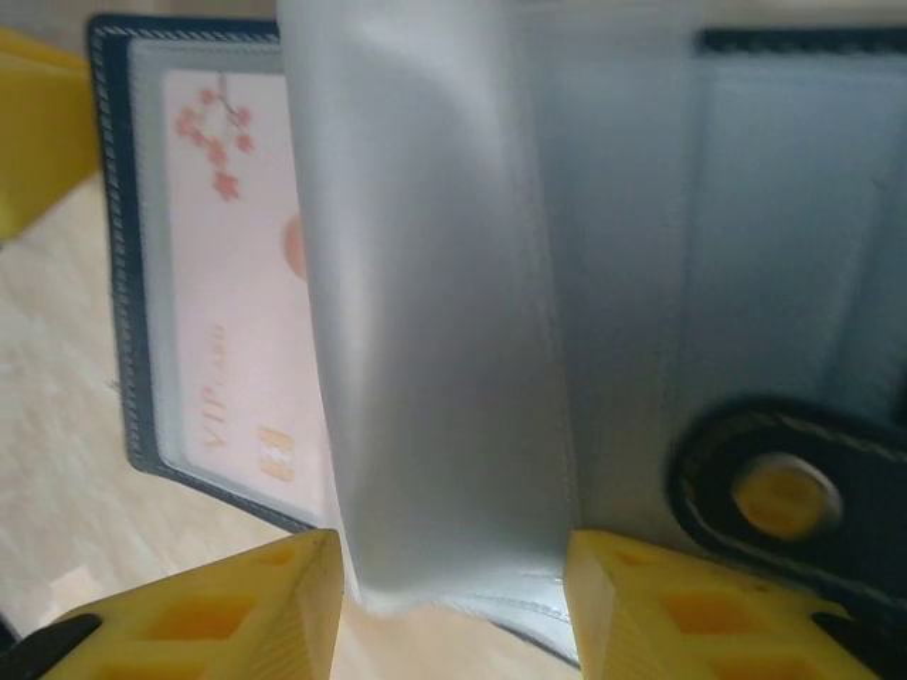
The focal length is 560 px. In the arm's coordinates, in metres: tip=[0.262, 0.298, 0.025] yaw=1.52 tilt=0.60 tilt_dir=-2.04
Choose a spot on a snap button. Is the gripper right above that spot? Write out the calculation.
Snap button: at (777, 496)
Spot straight below the gripper: (464, 550)
Error right in the picture ~ 0.044 m
Error up in the picture ~ 0.021 m
Picture right, in the arm's axes = (cos(yaw), sin(yaw)) = (cos(1.52), sin(1.52)) = (0.051, 0.999)
Picture up, in the arm's axes = (-sin(yaw), cos(yaw)) = (-0.999, 0.051)
Move = error right * picture right + error up * picture up = 0.044 * (0.051, 0.999) + 0.021 * (-0.999, 0.051) = (-0.019, 0.045) m
Target = tip + move = (0.262, 0.298) + (-0.019, 0.045) = (0.243, 0.343) m
Distance to move = sqrt((-0.019)**2 + 0.045**2) = 0.049 m
Lined up (within 0.02 m)? 0.049 >= 0.02, so no
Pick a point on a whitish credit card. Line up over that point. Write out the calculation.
Whitish credit card: at (234, 284)
Spot straight below the gripper: (464, 550)
Error right in the picture ~ -0.054 m
Error up in the picture ~ 0.043 m
Picture right, in the arm's axes = (cos(yaw), sin(yaw)) = (cos(1.52), sin(1.52)) = (0.051, 0.999)
Picture up, in the arm's axes = (-sin(yaw), cos(yaw)) = (-0.999, 0.051)
Move = error right * picture right + error up * picture up = -0.054 * (0.051, 0.999) + 0.043 * (-0.999, 0.051) = (-0.046, -0.052) m
Target = tip + move = (0.262, 0.298) + (-0.046, -0.052) = (0.216, 0.246) m
Distance to move = sqrt((-0.046)**2 + (-0.052)**2) = 0.069 m
Lined up to begin with (within 0.02 m)? 0.069 >= 0.02, so no
